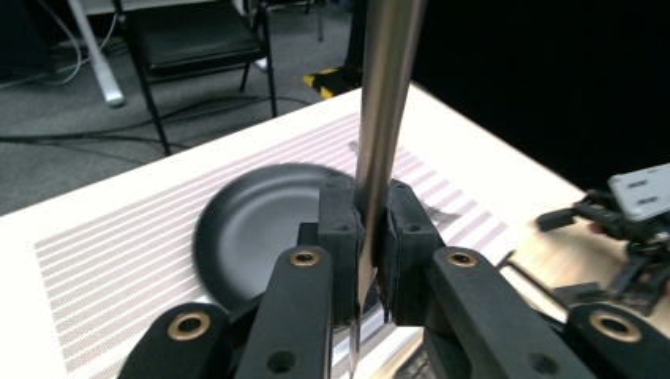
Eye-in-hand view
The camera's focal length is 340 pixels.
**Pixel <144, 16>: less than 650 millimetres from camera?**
No

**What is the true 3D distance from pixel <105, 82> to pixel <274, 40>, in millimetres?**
About 947 millimetres

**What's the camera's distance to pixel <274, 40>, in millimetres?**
About 2050 millimetres

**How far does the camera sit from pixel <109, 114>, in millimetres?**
About 1459 millimetres

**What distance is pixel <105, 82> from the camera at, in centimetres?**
About 151.5 centimetres

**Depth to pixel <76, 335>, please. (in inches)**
About 11.4 inches

